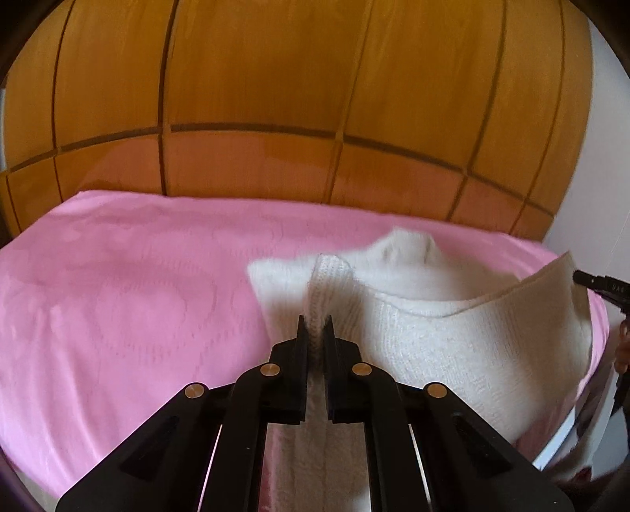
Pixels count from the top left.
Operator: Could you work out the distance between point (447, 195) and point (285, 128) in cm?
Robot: They're about 45 cm apart.
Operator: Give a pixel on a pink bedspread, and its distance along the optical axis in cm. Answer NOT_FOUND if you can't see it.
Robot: (118, 295), 22 cm
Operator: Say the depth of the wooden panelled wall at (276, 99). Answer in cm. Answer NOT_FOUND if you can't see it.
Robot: Roughly 38 cm.
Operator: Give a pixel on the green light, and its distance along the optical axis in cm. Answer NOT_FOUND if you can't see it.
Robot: NOT_FOUND
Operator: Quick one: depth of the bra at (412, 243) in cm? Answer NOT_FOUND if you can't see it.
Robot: NOT_FOUND
